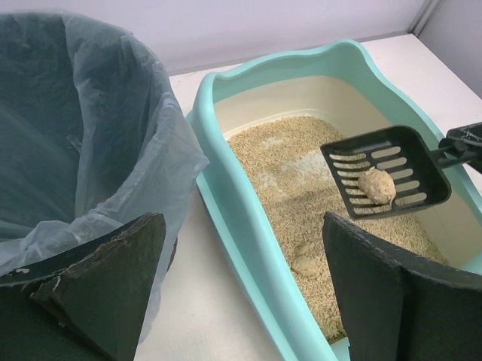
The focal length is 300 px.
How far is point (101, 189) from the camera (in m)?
0.367
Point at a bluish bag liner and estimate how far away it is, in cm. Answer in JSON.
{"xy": [101, 150], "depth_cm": 32.2}
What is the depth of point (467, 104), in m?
0.641
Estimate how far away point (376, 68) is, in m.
0.430
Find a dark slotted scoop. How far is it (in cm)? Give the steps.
Location: (395, 150)
Endpoints: (399, 125), (417, 210)
Span in pixels = sqrt((417 - 399)^2 + (210 - 125)^2) = 87 px
Physical span: about 9.8 cm
Depth = focal length * physical span / span in pixels = 300 * 9.8 / 87 = 33.8 cm
